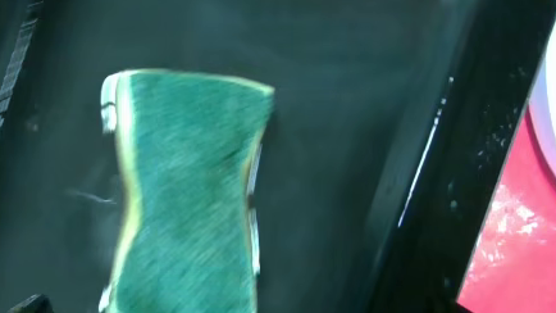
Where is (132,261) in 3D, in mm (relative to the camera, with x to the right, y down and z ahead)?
(-50, 36, 139)

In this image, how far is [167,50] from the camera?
0.161 metres

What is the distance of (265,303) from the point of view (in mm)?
178

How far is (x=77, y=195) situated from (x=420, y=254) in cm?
14.4

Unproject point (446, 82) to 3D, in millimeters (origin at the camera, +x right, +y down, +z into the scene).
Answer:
(76, -33, 196)

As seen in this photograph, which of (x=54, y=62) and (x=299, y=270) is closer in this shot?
(x=54, y=62)

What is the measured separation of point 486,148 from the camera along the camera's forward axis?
0.569 feet

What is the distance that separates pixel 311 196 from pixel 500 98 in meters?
0.085

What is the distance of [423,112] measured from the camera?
7.67 inches

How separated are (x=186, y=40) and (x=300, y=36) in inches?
1.87

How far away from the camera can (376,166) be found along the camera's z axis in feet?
0.622

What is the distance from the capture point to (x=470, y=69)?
0.627 ft

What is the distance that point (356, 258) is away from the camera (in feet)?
0.622

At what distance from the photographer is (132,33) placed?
157 mm

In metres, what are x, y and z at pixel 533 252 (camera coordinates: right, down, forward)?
(0.128, 0.048, 0.218)

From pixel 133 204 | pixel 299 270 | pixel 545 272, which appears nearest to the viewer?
pixel 133 204

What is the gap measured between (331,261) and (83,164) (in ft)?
0.367

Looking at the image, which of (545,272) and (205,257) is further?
(545,272)

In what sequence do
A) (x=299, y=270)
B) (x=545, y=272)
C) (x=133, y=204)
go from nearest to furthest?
(x=133, y=204) < (x=299, y=270) < (x=545, y=272)

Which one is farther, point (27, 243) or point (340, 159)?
point (340, 159)

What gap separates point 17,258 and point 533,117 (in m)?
0.237

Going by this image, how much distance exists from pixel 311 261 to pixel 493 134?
0.090m

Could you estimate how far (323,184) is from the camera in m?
0.183
